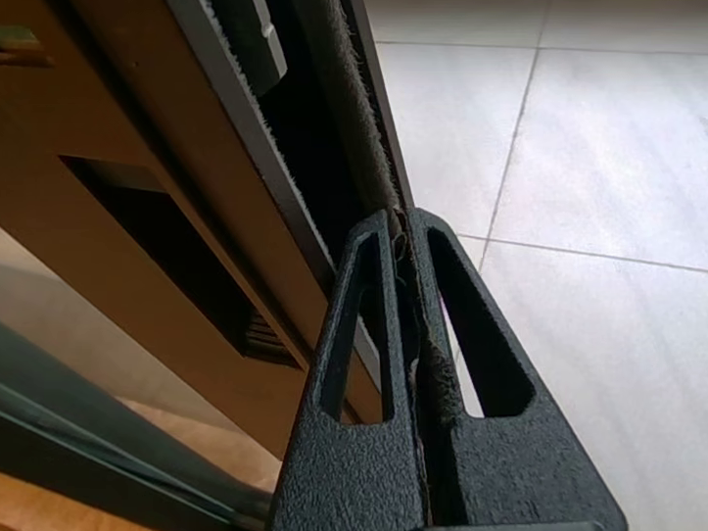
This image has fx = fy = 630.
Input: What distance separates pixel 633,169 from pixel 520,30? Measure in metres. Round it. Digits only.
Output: 0.6
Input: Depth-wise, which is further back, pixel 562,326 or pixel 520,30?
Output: pixel 520,30
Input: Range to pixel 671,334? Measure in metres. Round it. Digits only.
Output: 1.3
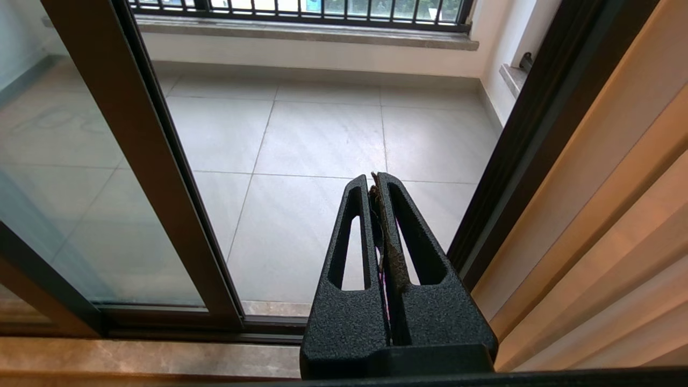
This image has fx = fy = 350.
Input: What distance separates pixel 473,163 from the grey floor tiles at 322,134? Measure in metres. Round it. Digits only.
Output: 0.8
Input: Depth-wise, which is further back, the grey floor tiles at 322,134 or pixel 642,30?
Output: grey floor tiles at 322,134
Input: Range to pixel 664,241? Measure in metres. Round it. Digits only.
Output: 0.4
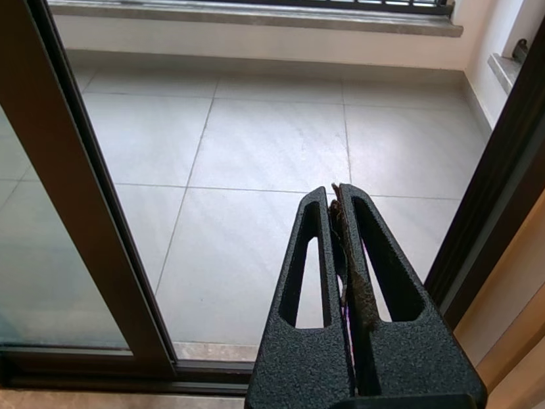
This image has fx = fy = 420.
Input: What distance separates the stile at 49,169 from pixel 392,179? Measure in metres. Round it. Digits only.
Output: 1.4
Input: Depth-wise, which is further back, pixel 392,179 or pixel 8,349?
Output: pixel 392,179
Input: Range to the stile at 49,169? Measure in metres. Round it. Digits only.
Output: 0.6
